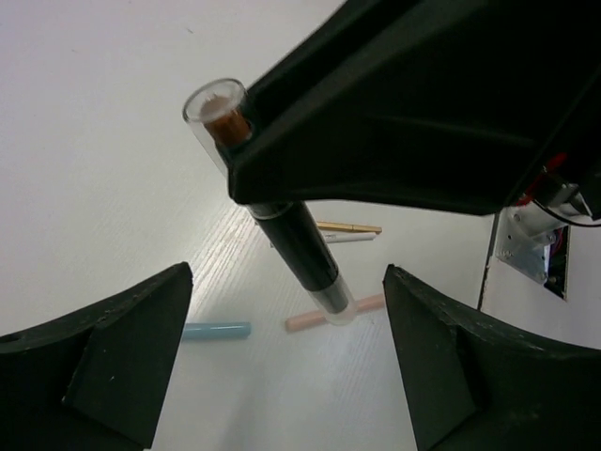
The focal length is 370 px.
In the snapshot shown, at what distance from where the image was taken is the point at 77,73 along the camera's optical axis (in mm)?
387

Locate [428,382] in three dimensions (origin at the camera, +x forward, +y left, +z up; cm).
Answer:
(9.8, -3.3, -4.2)

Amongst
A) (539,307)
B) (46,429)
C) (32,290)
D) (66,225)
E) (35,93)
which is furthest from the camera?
(539,307)

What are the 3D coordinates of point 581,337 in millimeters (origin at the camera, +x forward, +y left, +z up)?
(490, -374, -150)

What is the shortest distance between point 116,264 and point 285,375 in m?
0.19

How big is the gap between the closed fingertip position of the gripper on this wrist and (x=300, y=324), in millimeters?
234

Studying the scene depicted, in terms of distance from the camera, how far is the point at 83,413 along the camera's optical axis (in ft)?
0.26

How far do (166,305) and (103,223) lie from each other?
0.26 m

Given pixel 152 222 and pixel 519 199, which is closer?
pixel 519 199

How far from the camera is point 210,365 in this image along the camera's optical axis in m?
0.33

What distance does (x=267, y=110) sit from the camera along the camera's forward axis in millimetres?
100

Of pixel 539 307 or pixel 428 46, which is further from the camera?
pixel 539 307

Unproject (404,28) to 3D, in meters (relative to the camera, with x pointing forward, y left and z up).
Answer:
(0.083, -0.023, 0.045)

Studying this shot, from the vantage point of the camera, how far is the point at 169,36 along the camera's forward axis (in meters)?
0.44

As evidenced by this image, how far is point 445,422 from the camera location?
8.6 centimetres

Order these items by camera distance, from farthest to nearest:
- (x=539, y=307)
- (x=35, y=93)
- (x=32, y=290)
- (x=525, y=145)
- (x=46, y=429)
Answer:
(x=539, y=307) → (x=35, y=93) → (x=32, y=290) → (x=525, y=145) → (x=46, y=429)

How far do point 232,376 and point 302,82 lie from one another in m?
0.30

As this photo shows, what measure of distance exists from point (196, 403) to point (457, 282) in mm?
328

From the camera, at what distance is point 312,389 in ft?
1.16

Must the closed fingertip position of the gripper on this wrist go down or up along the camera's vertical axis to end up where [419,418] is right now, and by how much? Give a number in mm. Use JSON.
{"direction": "down", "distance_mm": 37}

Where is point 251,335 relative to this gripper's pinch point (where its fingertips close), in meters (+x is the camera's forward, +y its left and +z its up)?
(0.203, 0.044, -0.087)

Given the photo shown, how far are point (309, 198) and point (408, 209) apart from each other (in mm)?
409

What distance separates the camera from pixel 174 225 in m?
0.36

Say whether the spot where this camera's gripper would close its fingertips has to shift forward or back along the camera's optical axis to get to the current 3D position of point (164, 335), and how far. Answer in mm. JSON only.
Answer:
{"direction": "back", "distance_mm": 27}

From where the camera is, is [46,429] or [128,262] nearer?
[46,429]

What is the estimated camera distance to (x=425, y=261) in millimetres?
452

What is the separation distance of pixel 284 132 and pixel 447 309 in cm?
6.1
